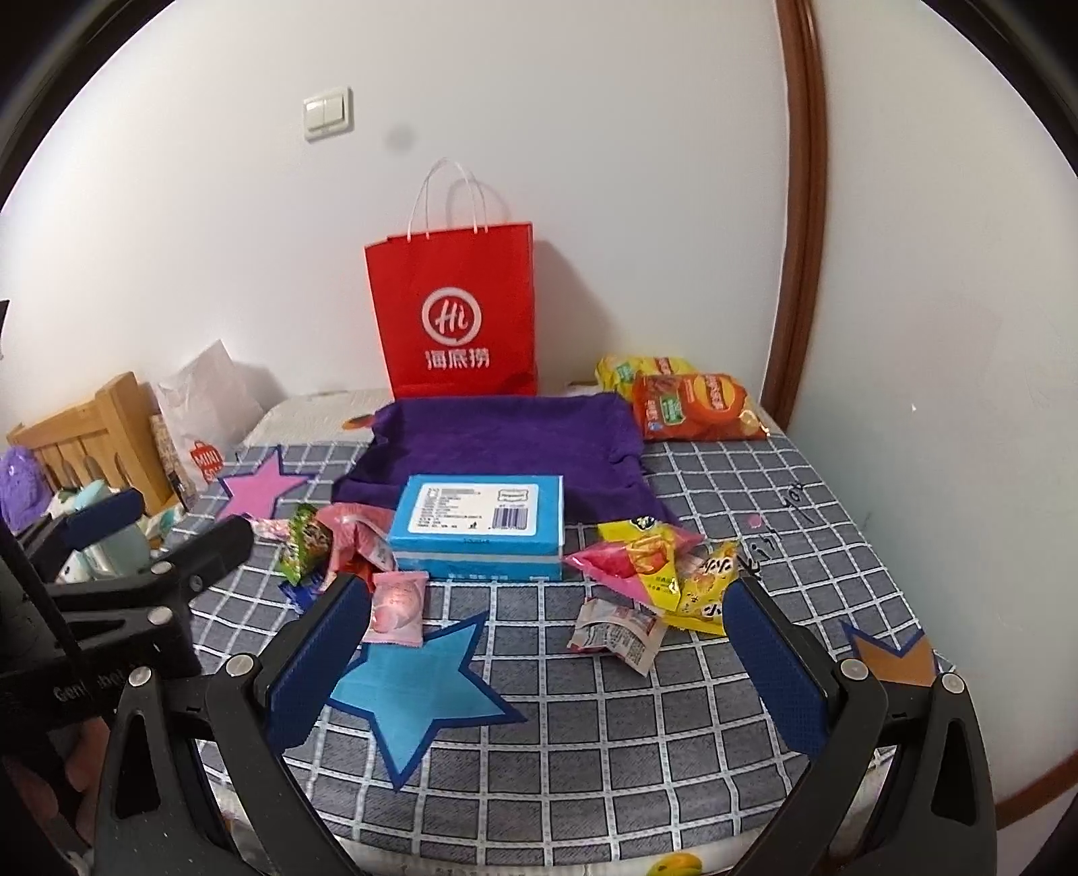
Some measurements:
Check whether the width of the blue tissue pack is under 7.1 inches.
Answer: yes
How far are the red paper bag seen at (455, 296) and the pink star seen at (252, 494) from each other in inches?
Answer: about 15.3 inches
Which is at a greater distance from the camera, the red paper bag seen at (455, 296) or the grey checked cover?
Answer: the red paper bag
